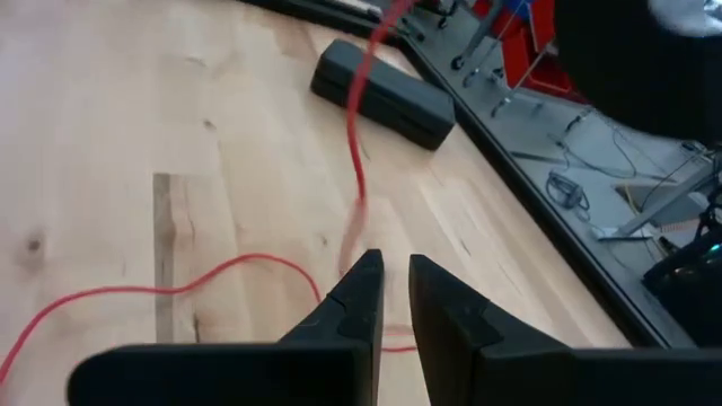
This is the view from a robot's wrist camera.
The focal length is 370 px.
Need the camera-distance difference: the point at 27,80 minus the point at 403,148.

-14.5 centimetres

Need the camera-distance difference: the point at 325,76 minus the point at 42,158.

16.5 centimetres

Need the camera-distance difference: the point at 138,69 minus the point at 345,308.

22.5 centimetres

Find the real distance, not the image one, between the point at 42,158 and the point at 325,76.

24.4 centimetres

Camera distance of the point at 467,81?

304.2 centimetres

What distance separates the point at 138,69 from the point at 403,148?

24.8 centimetres

